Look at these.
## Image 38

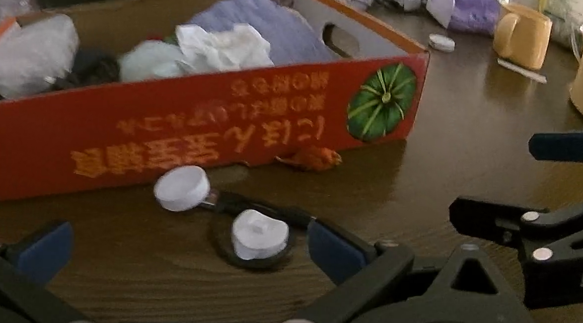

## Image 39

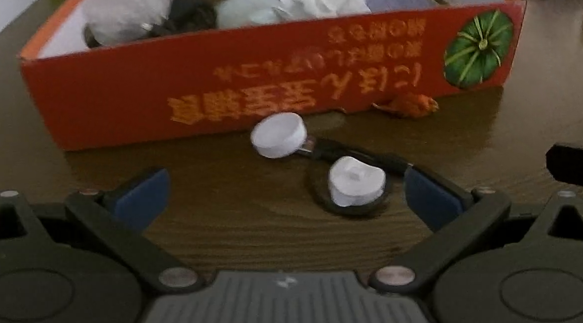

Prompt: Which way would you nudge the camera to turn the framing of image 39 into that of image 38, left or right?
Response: right

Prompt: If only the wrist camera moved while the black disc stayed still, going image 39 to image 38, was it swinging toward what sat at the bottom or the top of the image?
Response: the top

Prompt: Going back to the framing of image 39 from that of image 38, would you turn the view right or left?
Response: left

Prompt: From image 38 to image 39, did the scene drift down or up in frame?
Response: up

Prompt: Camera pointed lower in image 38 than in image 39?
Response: no

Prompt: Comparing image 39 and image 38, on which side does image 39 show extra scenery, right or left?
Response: left

